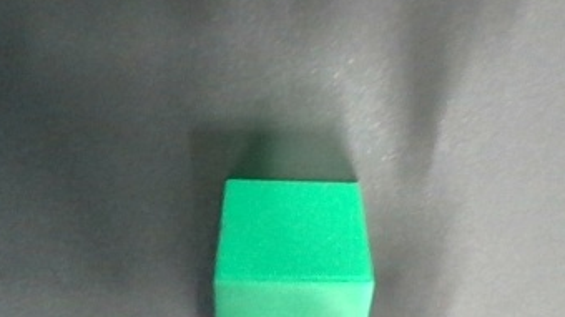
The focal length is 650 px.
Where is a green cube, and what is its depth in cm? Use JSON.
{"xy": [293, 271], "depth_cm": 13.4}
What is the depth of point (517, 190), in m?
0.172
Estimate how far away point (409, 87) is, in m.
0.151
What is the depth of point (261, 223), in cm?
14.7
